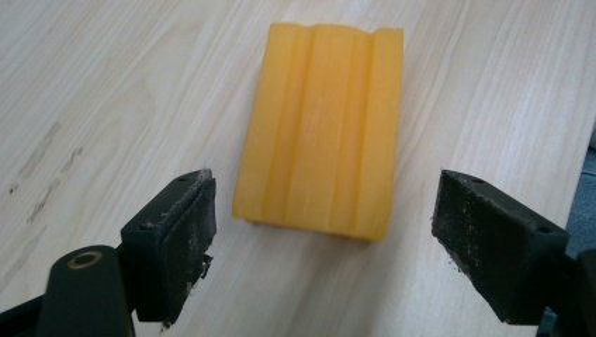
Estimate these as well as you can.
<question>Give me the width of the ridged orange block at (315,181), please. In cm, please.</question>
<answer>The ridged orange block at (315,181): about 6.7 cm.</answer>
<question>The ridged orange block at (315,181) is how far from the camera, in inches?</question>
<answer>Close to 5.4 in.</answer>
